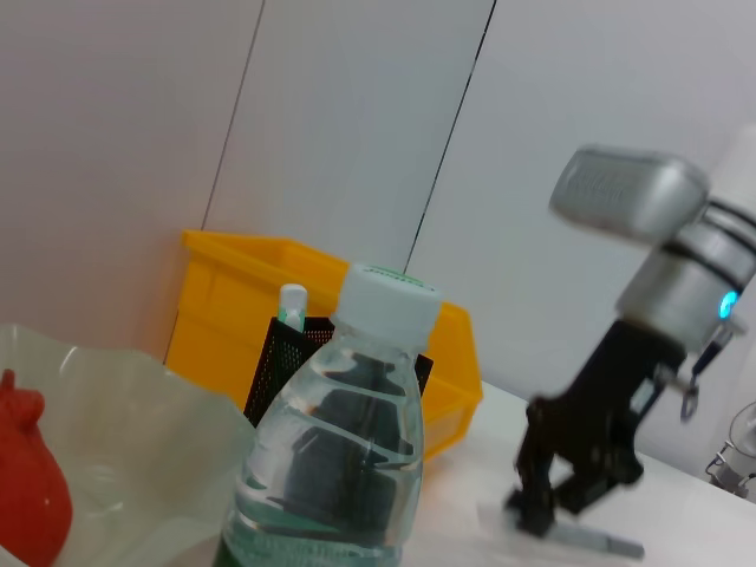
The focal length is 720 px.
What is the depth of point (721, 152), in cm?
78.7
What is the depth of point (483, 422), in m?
0.721
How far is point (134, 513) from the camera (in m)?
0.373
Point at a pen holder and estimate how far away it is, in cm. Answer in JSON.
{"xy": [287, 349], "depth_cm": 40.5}
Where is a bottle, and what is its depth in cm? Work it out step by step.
Pixel: (326, 495)
Opposite edges: (269, 408), (422, 454)
Size in the image = sqrt((422 - 269)^2 + (454 - 408)^2) = 160 px
Actual size ≈ 5.2 cm
Depth = focal length * actual size / size in the image = 720 * 5.2 / 160 = 23.4 cm
